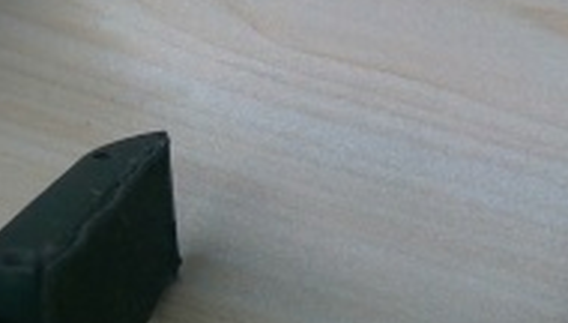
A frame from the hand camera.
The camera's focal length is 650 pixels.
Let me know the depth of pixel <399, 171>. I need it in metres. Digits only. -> 0.110
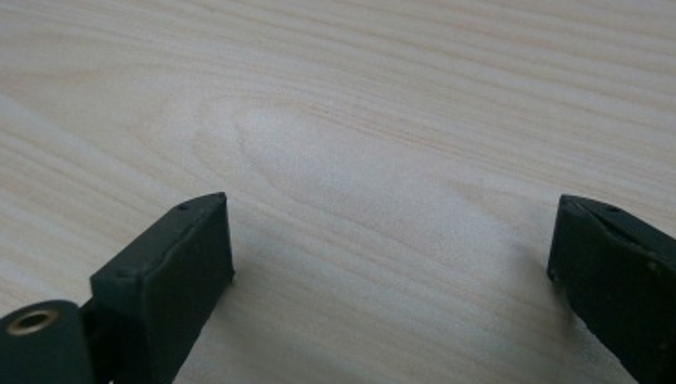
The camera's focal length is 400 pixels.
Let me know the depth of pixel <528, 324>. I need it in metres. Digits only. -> 0.094
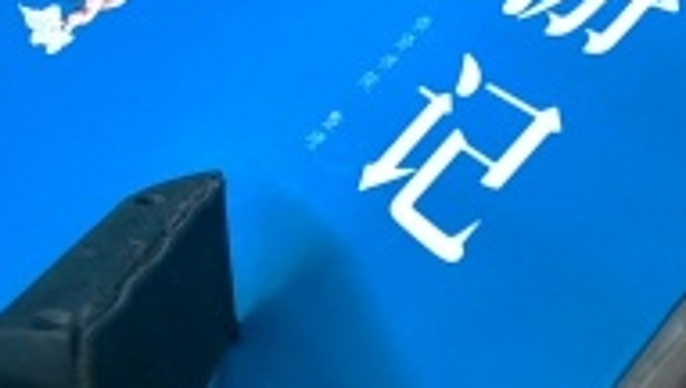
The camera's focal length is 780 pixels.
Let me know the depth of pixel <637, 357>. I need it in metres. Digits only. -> 0.070
